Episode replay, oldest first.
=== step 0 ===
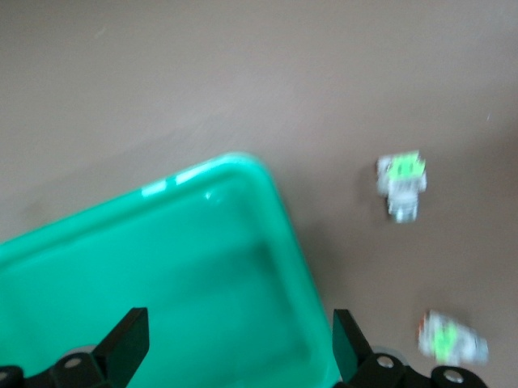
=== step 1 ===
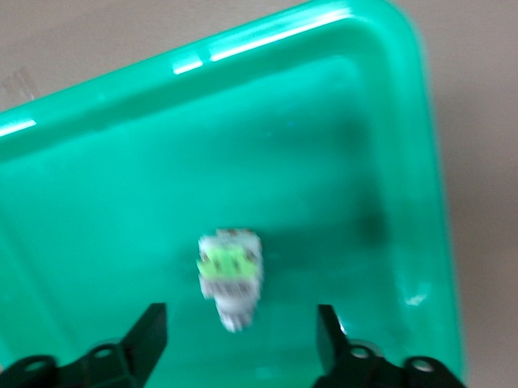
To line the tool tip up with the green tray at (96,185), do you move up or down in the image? Up
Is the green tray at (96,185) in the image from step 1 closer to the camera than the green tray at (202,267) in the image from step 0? Yes
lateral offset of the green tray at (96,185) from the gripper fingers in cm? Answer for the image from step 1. 10.2 cm to the left
